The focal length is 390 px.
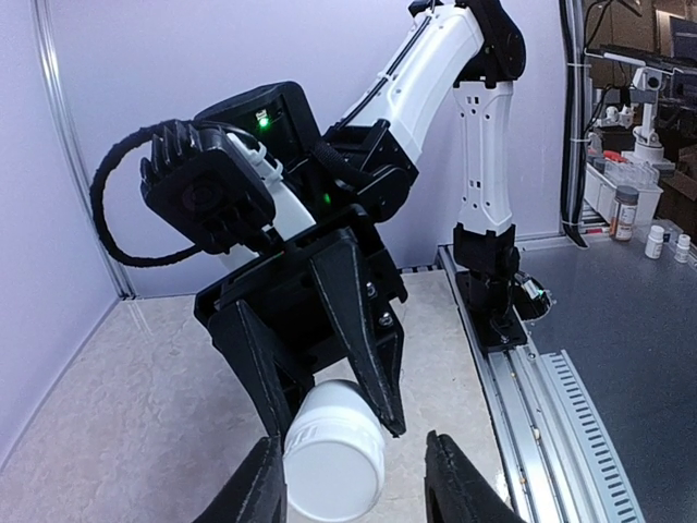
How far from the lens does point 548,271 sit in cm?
63.0

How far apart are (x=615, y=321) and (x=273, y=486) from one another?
586mm

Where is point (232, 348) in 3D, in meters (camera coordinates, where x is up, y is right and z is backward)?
(-0.036, -0.050, -0.155)

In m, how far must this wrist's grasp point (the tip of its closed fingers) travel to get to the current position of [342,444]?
0.005

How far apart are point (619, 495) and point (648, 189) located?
0.660 metres

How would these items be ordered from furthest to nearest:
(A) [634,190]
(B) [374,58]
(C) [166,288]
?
(C) [166,288] > (A) [634,190] > (B) [374,58]

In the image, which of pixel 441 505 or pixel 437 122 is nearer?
pixel 441 505

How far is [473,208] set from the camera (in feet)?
1.510

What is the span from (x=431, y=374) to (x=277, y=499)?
42.4 centimetres

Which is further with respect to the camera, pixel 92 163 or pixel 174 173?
pixel 92 163

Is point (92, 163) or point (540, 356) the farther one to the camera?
point (92, 163)

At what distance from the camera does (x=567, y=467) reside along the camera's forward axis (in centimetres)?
31.7

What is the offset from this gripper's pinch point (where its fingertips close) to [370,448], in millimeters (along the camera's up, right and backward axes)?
(1, 4, 0)

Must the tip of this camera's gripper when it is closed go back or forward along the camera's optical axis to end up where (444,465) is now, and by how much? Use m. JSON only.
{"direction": "back", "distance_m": 0.019}

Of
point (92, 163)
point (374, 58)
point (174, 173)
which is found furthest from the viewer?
point (92, 163)

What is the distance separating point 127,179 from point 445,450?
32.70 inches

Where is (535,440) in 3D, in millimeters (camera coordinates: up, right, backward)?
(-198, 205, -361)

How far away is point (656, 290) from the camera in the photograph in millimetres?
522

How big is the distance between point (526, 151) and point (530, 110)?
0.268 feet

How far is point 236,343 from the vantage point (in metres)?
0.155

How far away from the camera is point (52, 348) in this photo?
22.66 inches

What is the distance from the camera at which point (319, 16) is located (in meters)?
0.554

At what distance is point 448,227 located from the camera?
749 mm

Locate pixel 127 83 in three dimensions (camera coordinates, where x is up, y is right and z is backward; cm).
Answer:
(34.8, -43.4, -60.9)

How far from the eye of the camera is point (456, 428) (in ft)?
1.311

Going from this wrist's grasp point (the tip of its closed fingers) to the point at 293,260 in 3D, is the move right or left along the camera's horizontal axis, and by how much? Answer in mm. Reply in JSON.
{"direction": "left", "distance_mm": 27}

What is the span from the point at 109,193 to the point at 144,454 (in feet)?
1.899
